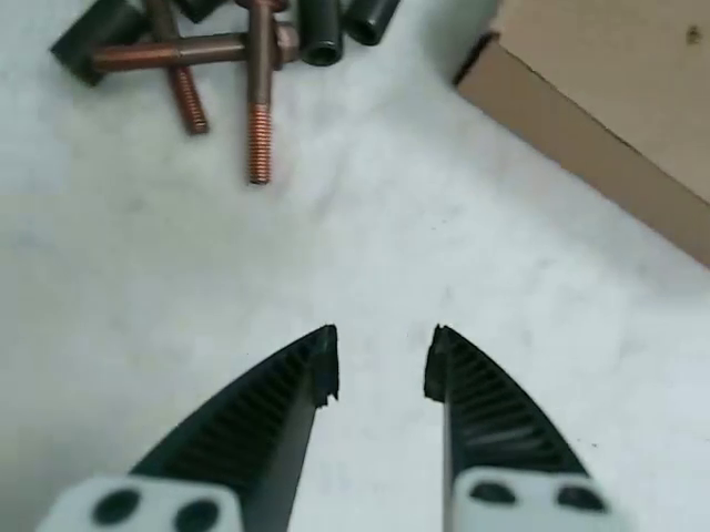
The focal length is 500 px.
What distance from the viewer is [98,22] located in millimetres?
188

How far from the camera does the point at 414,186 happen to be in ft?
0.70

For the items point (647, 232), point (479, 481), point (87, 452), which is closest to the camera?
point (479, 481)

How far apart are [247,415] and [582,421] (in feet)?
0.55

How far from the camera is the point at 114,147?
0.630 feet

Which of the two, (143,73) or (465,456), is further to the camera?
(143,73)

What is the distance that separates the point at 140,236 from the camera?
189 millimetres

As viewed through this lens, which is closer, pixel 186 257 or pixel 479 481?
pixel 479 481

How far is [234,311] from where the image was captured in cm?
19.1

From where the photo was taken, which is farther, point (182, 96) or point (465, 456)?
point (182, 96)

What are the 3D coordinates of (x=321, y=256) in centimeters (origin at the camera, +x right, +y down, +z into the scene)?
(-1.8, -0.4, 20.1)

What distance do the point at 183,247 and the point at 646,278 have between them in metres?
0.20

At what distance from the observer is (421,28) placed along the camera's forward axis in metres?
0.23

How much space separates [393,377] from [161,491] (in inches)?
5.15

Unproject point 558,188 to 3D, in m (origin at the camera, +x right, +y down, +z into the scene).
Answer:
(0.087, -0.035, 0.225)

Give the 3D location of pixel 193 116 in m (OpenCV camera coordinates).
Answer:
(-0.067, -0.058, 0.195)

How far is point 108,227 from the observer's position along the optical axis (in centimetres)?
18.7

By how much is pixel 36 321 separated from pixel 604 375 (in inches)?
8.83

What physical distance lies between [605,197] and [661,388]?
0.292ft

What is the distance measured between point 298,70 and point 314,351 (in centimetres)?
13.9

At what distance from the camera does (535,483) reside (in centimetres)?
7.9

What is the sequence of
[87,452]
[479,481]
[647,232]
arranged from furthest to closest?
[647,232]
[87,452]
[479,481]

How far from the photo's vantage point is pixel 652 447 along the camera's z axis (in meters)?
0.22
